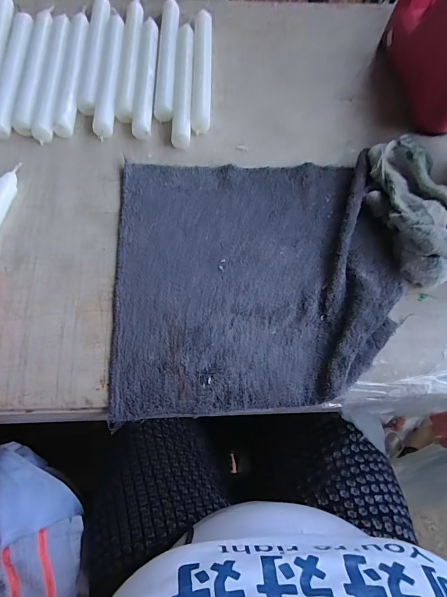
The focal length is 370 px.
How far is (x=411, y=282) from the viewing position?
1.359ft

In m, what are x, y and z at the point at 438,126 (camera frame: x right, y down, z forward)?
(0.264, -0.202, 0.528)

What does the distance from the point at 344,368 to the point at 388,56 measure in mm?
461

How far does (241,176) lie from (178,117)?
10.5 cm

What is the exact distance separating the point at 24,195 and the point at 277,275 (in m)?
0.293

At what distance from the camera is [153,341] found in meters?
0.356

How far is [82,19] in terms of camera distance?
553 mm

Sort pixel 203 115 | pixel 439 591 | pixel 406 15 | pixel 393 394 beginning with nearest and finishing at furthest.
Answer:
pixel 439 591
pixel 393 394
pixel 203 115
pixel 406 15

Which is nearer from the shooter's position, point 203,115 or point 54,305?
point 54,305

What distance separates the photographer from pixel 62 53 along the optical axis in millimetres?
516

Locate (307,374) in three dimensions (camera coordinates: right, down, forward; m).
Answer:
(0.080, 0.077, 0.355)

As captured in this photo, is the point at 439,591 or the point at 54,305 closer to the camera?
the point at 439,591

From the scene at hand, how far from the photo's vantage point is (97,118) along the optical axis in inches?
18.66

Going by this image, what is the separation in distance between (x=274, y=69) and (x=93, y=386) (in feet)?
1.570

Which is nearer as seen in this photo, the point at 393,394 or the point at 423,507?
the point at 393,394

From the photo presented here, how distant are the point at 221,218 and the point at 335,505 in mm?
354

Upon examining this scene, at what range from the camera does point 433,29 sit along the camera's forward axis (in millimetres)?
511

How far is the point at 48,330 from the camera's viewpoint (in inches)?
13.97

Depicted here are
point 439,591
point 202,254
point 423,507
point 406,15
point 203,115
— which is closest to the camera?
point 439,591

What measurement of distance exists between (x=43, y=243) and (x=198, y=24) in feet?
1.231

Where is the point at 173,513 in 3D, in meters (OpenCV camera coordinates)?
(-0.060, 0.261, 0.405)

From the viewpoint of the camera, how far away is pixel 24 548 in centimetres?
35.7

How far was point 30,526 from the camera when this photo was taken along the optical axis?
1.223 ft
